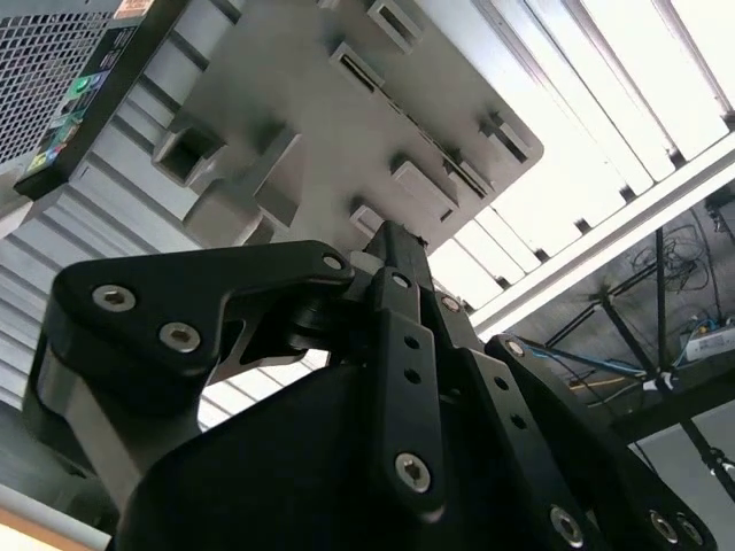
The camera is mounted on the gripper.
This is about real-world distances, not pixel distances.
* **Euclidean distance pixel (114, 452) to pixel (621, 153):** 0.371 m
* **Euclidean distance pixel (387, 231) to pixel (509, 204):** 0.226 m
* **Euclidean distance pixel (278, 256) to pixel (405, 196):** 0.255 m
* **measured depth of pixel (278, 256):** 0.107 m
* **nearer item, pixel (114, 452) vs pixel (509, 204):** pixel (114, 452)
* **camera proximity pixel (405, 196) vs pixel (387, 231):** pixel (387, 231)
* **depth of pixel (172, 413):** 0.073 m
